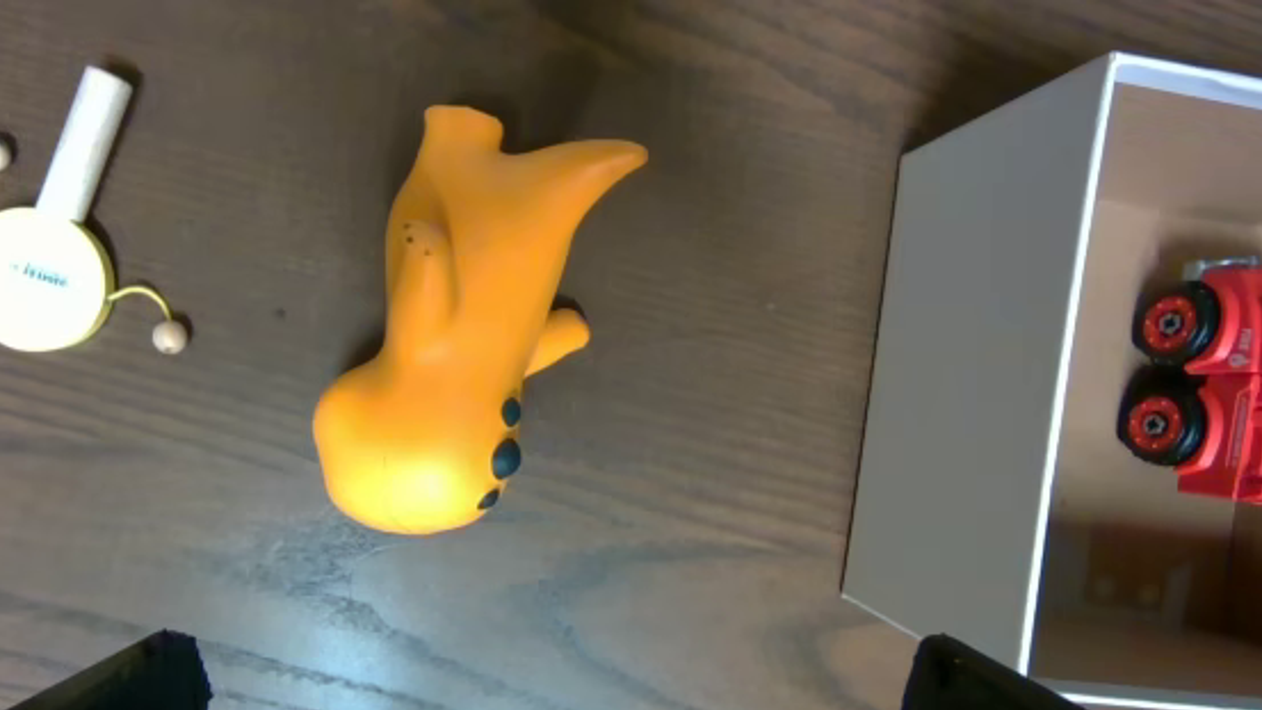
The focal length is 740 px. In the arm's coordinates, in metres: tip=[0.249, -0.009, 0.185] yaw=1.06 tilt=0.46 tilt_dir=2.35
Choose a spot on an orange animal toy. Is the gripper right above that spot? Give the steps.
Orange animal toy: pixel (418, 412)
Where the gripper would land: (479, 510)
Offset right in the image ≈ -0.018 m
Offset up in the image ≈ 0.031 m
Image right, in the arm's axes = (cos(yaw), sin(yaw)) = (cos(1.06), sin(1.06)) = (0.489, 0.872)
Image up, in the arm's axes = (-sin(yaw), cos(yaw)) = (-0.872, 0.489)
Move = offset right × image right + offset up × image up = -0.018 × (0.489, 0.872) + 0.031 × (-0.872, 0.489) = (-0.036, -0.001) m
Target = tip + move = (0.249, -0.009) + (-0.036, -0.001) = (0.213, -0.010) m
Length of the move = √((-0.036)² + (-0.001)²) = 0.036 m
Lined up (within 0.02 m)? 0.036 ≥ 0.02, so no
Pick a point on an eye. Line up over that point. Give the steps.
Eye: pixel (505, 455)
Where the gripper would land: (479, 510)
Offset right in the image ≈ 0.009 m
Offset up in the image ≈ 0.017 m
Image right, in the arm's axes = (cos(yaw), sin(yaw)) = (cos(1.06), sin(1.06)) = (0.489, 0.872)
Image up, in the arm's axes = (-sin(yaw), cos(yaw)) = (-0.872, 0.489)
Move = offset right × image right + offset up × image up = 0.009 × (0.489, 0.872) + 0.017 × (-0.872, 0.489) = (-0.010, 0.016) m
Target = tip + move = (0.249, -0.009) + (-0.010, 0.016) = (0.239, 0.007) m
Length of the move = √((-0.010)² + 0.016²) = 0.019 m
Already lined up (within 0.02 m)? 0.019 < 0.02, so yes
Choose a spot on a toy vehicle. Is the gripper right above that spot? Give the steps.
Toy vehicle: pixel (1194, 402)
Where the gripper would land: (479, 510)
Offset right in the image ≈ 0.287 m
Offset up in the image ≈ 0.037 m
Image right, in the arm's axes = (cos(yaw), sin(yaw)) = (cos(1.06), sin(1.06)) = (0.489, 0.872)
Image up, in the arm's axes = (-sin(yaw), cos(yaw)) = (-0.872, 0.489)
Move = offset right × image right + offset up × image up = 0.287 × (0.489, 0.872) + 0.037 × (-0.872, 0.489) = (0.108, 0.268) m
Target = tip + move = (0.249, -0.009) + (0.108, 0.268) = (0.357, 0.259) m
Length of the move = √(0.108² + 0.268²) = 0.289 m
Lined up (within 0.02 m)? 0.289 ≥ 0.02, so no
